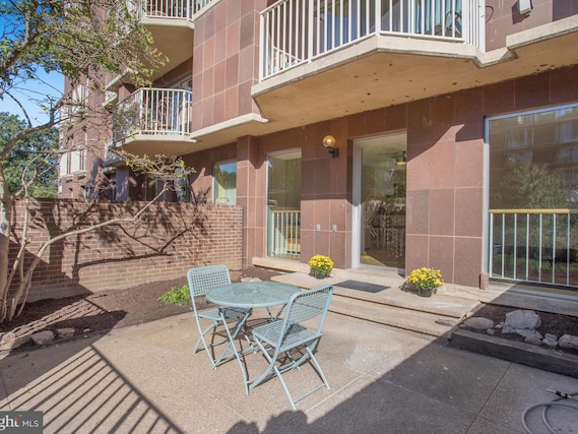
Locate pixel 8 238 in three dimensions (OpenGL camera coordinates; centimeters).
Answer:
(-367, -28, -448)

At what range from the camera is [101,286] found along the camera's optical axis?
613cm

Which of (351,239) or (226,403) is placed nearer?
(226,403)

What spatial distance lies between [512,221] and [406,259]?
1.72 metres

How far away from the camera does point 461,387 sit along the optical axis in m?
2.89

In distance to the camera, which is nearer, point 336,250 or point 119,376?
point 119,376

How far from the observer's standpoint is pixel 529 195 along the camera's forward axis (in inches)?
192

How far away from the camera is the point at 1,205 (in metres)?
4.51

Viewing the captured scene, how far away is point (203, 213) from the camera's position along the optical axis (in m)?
7.65

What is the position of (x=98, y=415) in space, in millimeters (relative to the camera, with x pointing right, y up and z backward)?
(-1424, -1480, -2534)

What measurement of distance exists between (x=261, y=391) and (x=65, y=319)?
338 centimetres

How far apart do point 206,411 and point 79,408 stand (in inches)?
38.9

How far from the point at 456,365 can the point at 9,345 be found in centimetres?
481

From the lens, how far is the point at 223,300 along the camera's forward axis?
2984 millimetres

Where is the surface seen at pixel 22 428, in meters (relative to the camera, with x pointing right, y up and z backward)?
(-1.90, -1.51, -2.44)

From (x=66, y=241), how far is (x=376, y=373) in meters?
5.36

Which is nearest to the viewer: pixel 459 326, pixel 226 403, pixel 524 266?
pixel 226 403

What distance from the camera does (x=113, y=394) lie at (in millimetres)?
2814

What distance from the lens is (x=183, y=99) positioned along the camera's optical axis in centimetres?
912

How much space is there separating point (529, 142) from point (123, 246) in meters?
7.09

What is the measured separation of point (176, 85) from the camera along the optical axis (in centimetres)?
1099

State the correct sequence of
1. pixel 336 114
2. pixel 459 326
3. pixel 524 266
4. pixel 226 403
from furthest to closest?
pixel 336 114, pixel 524 266, pixel 459 326, pixel 226 403

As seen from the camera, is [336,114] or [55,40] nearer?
[55,40]
